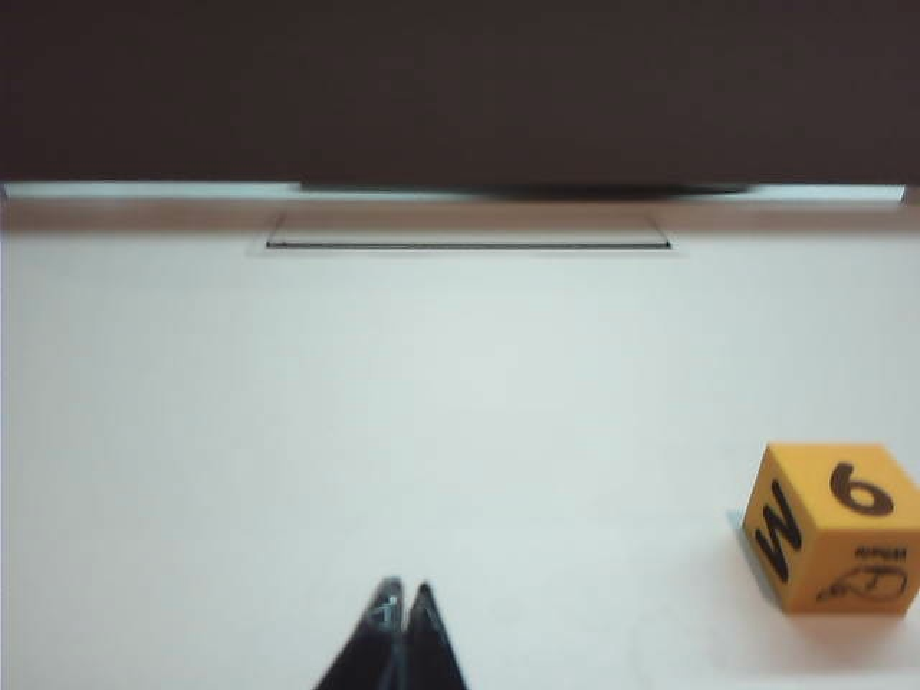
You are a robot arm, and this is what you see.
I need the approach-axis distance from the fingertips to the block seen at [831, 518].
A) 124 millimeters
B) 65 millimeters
A) 124 millimeters
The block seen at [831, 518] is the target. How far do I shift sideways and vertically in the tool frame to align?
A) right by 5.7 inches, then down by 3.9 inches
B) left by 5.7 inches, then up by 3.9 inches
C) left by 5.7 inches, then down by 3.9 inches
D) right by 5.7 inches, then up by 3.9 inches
A) right by 5.7 inches, then down by 3.9 inches
